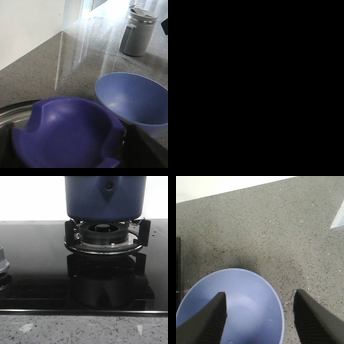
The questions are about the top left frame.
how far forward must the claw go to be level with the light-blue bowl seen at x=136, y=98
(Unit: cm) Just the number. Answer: 30.1
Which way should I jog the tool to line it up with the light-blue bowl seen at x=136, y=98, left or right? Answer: right
